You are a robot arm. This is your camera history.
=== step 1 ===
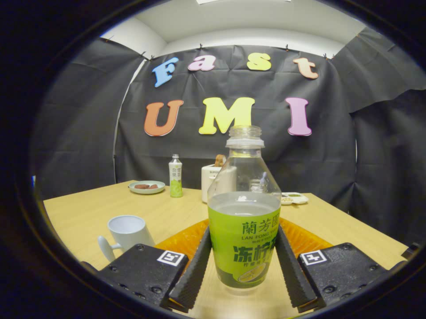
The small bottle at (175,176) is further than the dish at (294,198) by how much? 11.6 centimeters
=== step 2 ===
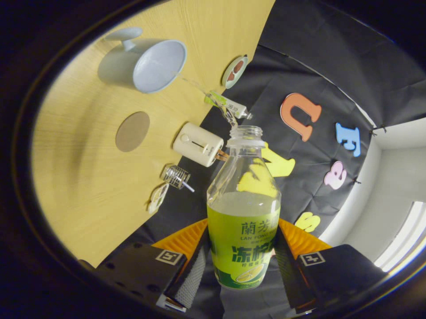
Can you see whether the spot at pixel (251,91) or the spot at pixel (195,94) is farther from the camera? The spot at pixel (251,91)
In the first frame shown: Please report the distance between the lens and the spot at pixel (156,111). 97.3 centimeters
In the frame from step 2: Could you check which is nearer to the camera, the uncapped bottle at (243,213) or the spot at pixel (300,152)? The uncapped bottle at (243,213)
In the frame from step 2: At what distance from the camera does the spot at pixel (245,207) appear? 8.9 centimeters
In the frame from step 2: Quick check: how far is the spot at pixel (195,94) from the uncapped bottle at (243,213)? 55.0 centimeters
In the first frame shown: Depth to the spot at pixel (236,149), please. 11.4 centimeters
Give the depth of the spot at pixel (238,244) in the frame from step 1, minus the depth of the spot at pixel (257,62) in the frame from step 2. -61.0 centimeters
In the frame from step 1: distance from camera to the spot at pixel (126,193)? 61.0 centimeters
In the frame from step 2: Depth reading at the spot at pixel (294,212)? 84.7 centimeters
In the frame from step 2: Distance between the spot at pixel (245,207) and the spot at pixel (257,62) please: 101.5 centimeters
